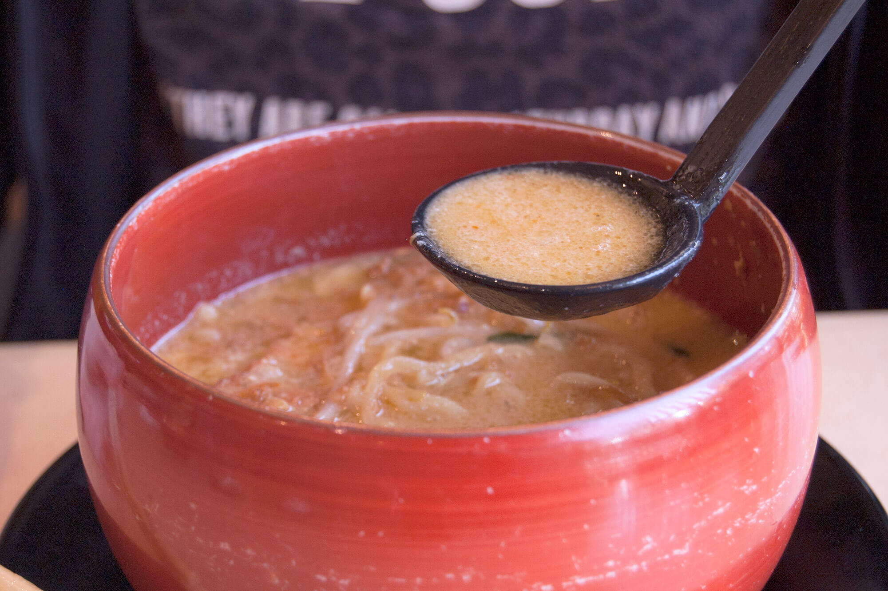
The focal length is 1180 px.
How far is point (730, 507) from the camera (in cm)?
22.6
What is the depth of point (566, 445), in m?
0.212
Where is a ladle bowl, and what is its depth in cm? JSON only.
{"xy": [586, 294], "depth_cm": 27.0}
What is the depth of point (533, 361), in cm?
32.7
